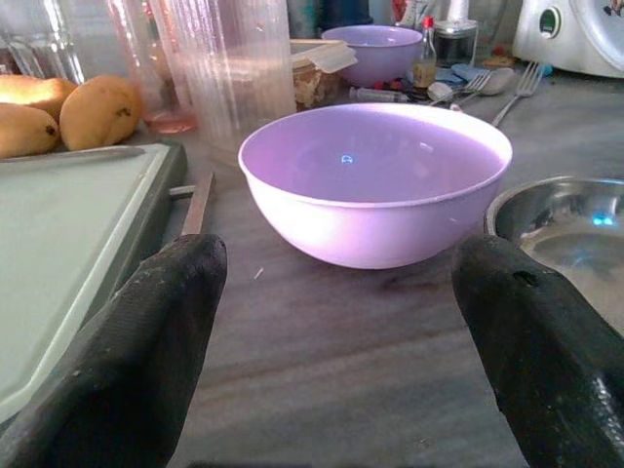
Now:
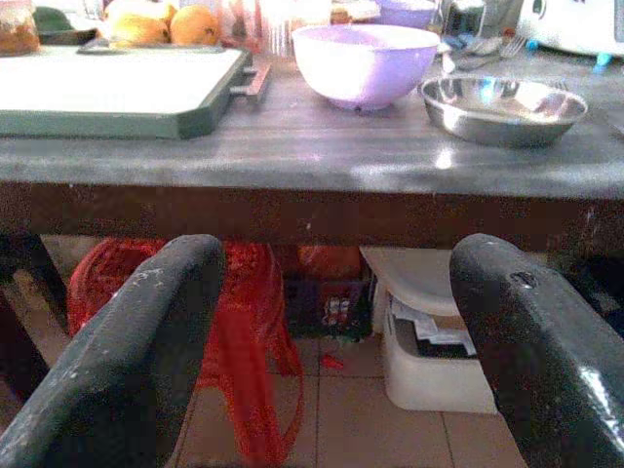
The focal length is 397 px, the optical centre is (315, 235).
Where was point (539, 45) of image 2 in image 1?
[555, 69]
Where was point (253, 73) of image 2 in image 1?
[189, 194]
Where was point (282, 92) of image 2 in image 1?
[238, 228]
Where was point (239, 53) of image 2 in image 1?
[163, 155]
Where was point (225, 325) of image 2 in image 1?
out of view
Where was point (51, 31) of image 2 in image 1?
out of view
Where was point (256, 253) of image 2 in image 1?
hidden
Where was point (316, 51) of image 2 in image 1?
[290, 205]
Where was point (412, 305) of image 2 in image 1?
hidden
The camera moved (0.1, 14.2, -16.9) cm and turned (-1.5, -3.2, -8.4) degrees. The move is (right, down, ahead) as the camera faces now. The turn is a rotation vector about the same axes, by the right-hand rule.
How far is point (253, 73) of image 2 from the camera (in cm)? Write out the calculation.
In image 1: (189, 194)
Lens distortion: small
With the camera's turn undone = (189, 194) rotated by (1.5, 3.2, 8.4) degrees = (220, 168)
Disparity in y = 168 - 73 = 95 px
Pixels from centre = 168 - 235 = -67 px
Depth = (focal length × move down - pixels from centre × move ahead) / disparity = (397 × 14.2 - (-67) × (-16.9)) / 95 = (5637.4 - 1132.3) / 95 = 4505.1 / 95 = 47.4 cm
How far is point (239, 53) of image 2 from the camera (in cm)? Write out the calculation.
In image 1: (163, 155)
Lens distortion: small
With the camera's turn undone = (163, 155) rotated by (1.5, 3.2, 8.4) degrees = (201, 126)
Disparity in y = 126 - 53 = 73 px
Pixels from centre = 126 - 235 = -109 px
Depth = (focal length × move down - pixels from centre × move ahead) / disparity = (397 × 14.2 - (-109) × (-16.9)) / 73 = (5637.4 - 1842.1) / 73 = 3795.3 / 73 = 52.0 cm
